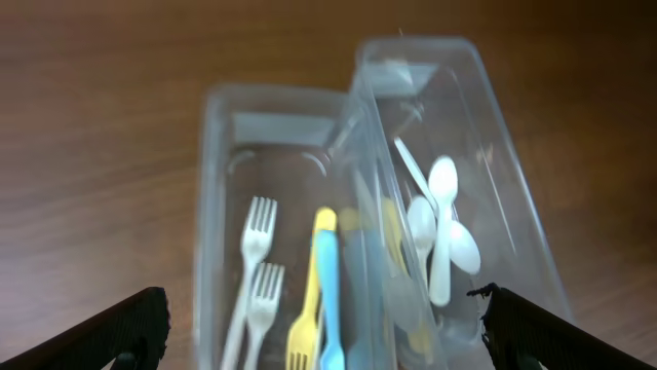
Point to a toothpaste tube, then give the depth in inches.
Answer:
I'd need a view that shows the toothpaste tube, and this one doesn't.
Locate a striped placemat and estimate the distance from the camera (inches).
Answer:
I can't see the striped placemat here.
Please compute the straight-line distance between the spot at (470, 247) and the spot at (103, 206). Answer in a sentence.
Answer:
They're about 14 in apart.
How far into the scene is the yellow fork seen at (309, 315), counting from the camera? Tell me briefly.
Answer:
Looks like 12 in.
